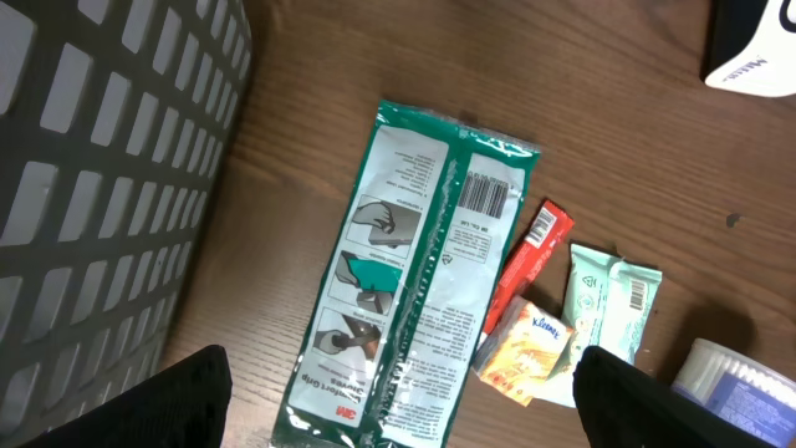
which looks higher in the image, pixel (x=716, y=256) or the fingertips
Pixel (x=716, y=256).
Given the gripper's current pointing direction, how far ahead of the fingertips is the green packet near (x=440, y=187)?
About 23.5 centimeters.
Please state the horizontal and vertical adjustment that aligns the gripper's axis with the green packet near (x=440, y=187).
Right 3.2 centimeters and down 4.5 centimeters.
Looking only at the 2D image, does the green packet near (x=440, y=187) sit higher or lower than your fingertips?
Higher.
